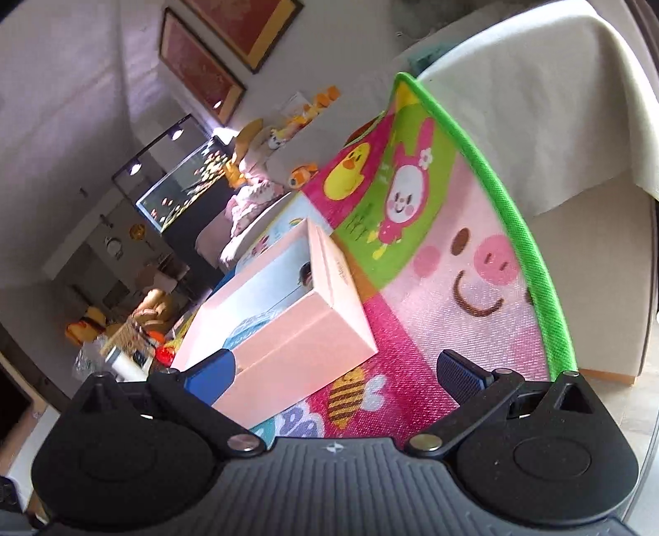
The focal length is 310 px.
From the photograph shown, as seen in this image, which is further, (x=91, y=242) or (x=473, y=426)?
(x=91, y=242)

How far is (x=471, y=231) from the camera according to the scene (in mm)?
198

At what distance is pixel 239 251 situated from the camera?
62.09 inches

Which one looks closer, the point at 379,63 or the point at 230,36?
the point at 379,63

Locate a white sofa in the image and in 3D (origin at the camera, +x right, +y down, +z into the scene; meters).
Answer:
[538,102], at (0.182, -0.148, 0.197)

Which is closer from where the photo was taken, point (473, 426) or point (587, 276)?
point (473, 426)

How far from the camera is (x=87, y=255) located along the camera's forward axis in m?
4.02

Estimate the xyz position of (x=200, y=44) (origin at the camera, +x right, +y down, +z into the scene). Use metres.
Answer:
(-0.901, -1.558, 1.603)

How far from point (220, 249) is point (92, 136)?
2.38 m

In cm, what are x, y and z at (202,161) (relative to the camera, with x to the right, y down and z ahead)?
(-109.7, -92.8, 241.0)

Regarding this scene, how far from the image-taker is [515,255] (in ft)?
0.51

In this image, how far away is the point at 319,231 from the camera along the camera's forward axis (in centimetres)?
29.6

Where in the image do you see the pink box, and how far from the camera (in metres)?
(297, 330), 0.188 metres

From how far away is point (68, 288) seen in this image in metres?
3.69

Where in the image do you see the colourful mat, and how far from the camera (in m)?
(455, 255), 0.204 m

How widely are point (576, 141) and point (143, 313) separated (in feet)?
7.72

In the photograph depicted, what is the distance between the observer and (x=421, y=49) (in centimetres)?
71.2

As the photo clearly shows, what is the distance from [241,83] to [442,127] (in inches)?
78.71

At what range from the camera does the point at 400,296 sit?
0.759 feet

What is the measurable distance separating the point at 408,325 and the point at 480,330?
58 mm
